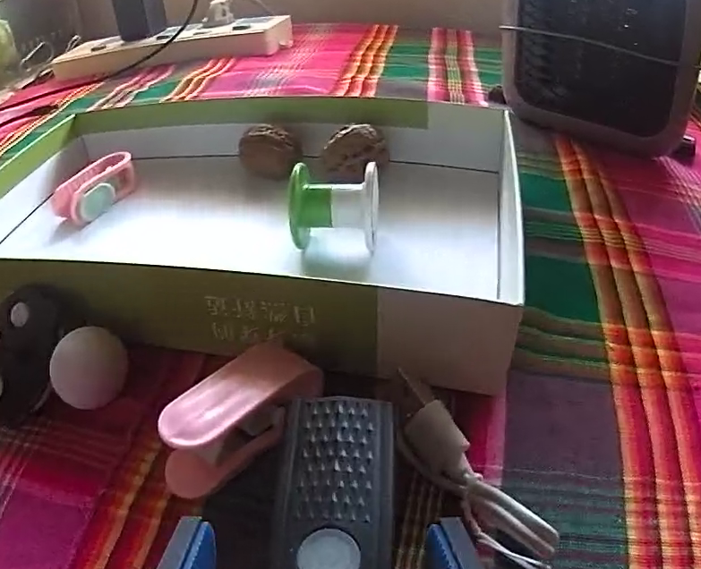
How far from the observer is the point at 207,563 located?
9.8 centimetres

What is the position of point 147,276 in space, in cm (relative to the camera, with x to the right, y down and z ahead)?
(-5.8, -0.4, 15.2)

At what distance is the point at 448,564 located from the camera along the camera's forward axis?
0.303ft

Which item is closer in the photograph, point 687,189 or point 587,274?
point 587,274

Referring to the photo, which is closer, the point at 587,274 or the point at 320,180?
the point at 587,274

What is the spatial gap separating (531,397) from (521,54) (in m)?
0.220

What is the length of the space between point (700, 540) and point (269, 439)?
0.122 metres

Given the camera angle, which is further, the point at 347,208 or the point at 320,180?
the point at 320,180

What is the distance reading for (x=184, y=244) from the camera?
221 mm

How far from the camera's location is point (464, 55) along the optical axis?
1.509 ft

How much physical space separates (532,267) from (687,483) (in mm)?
100

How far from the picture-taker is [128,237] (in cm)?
23.0

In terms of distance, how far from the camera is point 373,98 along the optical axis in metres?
0.252

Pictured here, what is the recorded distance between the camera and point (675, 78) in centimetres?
24.6

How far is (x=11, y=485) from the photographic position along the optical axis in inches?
5.25

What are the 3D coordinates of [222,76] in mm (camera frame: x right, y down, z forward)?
(-97, -169, 409)

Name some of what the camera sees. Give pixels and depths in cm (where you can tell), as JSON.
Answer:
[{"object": "grey cable plug", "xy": [461, 471]}, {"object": "pink clamp", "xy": [228, 419], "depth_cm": 12.4}, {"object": "grey heater", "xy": [602, 33], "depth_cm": 25.7}]

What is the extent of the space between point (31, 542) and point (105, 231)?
0.500 feet
